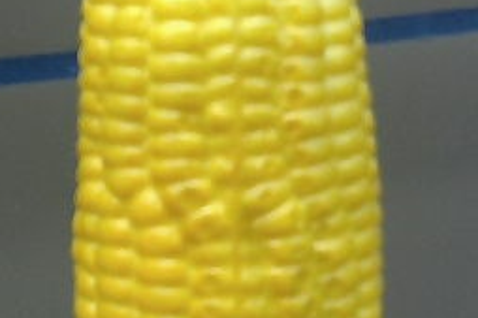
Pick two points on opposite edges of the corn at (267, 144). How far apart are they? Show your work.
Physical size ~ 4.3 cm
Opposite edges: (78, 144), (373, 144)
Apparent size = 373 - 78 = 295 px
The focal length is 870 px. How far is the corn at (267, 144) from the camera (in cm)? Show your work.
Distance = focal length * physical size / apparent size = 870 * 4.3 / 295 = 12.7 cm
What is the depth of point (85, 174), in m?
0.128
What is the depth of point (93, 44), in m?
0.125
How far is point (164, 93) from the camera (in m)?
0.118
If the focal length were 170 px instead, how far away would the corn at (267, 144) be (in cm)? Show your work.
Distance = focal length * physical size / apparent size = 170 * 4.3 / 295 = 2.5 cm
